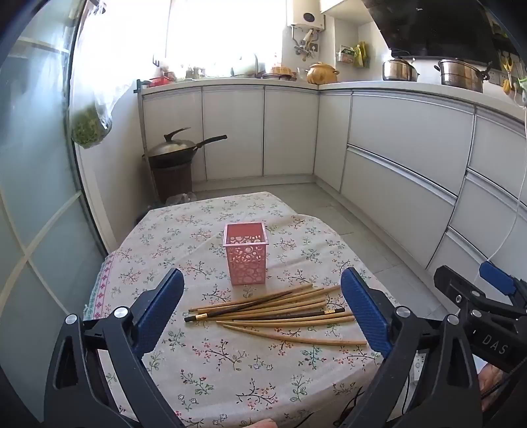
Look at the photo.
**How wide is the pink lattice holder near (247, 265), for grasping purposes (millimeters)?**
68 millimeters.

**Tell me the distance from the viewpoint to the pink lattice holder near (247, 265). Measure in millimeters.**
358 millimeters.

